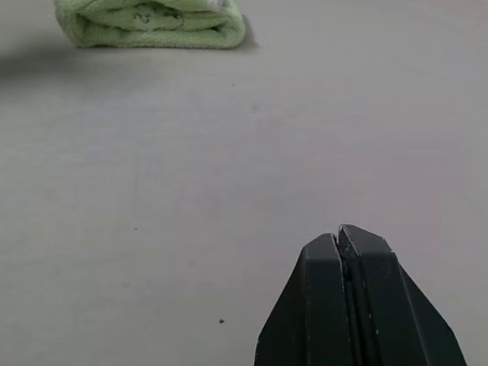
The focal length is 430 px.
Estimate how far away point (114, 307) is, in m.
0.151
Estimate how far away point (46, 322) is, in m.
0.146
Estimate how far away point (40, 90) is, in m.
0.289
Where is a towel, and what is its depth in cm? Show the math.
Position in the image: (109, 4)
Edge pixels: (56, 5), (236, 5)
Size in the image = 236 - 56 = 180 px
True size ≈ 14.3 cm
Distance from the camera = focal length * true size / size in the image = 430 * 14.3 / 180 = 34.2 cm
